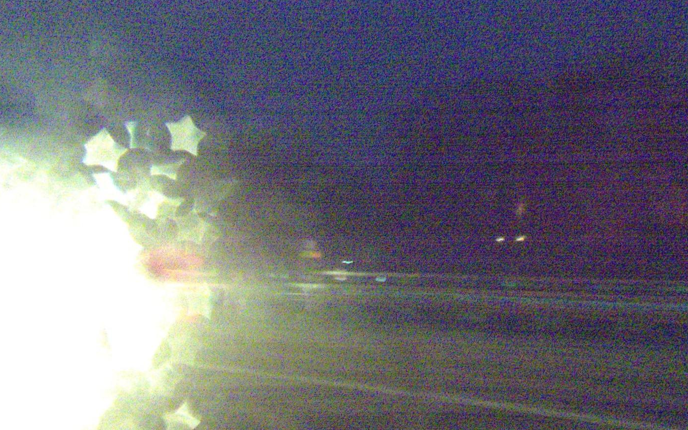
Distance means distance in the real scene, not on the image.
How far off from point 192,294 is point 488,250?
29070mm

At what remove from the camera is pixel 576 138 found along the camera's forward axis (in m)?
40.9

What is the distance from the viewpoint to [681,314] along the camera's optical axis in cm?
1167

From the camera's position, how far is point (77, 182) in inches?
2885

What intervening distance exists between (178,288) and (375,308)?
818 centimetres

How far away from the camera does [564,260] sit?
114ft

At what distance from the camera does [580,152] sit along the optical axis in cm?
4108

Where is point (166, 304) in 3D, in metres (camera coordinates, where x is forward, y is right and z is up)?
(19.05, -6.98, -3.42)

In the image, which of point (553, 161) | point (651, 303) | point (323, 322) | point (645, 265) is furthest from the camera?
point (553, 161)

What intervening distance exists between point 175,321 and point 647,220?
4246cm

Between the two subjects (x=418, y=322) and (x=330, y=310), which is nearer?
(x=418, y=322)

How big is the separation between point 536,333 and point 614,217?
29.7 meters

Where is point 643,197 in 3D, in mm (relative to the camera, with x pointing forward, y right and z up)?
(37691, 22532, 1178)

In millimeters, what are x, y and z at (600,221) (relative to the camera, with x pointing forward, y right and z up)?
(40474, 20760, -550)

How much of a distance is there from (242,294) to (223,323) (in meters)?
4.13

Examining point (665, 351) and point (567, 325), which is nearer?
point (665, 351)

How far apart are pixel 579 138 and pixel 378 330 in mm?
34845

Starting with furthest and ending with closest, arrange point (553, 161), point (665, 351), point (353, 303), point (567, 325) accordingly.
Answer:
point (553, 161) → point (353, 303) → point (567, 325) → point (665, 351)

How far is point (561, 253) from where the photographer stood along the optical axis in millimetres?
35185

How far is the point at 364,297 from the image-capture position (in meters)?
15.2

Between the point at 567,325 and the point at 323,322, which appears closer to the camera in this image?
the point at 567,325

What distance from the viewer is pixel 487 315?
13.4 meters

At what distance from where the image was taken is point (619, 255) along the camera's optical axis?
33.4 meters
